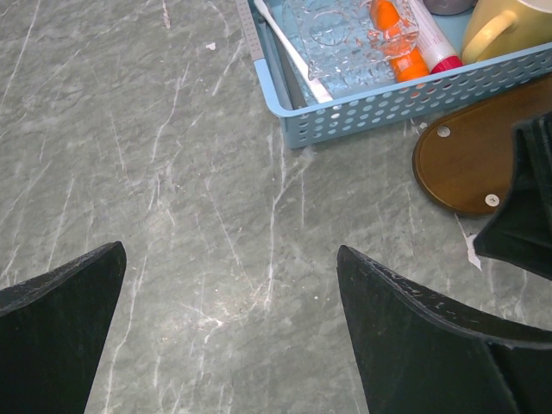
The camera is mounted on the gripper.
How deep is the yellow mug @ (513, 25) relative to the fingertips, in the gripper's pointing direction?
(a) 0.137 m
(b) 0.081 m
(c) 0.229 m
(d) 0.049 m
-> (c)
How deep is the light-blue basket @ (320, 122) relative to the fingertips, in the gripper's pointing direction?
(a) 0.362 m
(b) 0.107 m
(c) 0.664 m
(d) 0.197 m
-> (d)
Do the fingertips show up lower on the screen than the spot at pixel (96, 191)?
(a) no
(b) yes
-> (b)
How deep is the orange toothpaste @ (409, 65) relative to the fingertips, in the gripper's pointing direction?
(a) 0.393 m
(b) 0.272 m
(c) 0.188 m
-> (b)
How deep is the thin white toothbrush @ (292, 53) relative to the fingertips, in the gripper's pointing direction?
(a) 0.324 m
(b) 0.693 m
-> (a)
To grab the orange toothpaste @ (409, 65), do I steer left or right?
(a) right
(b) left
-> (a)
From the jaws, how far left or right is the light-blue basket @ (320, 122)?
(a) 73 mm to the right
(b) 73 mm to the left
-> (a)
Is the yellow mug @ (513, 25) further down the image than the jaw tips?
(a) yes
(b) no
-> (b)
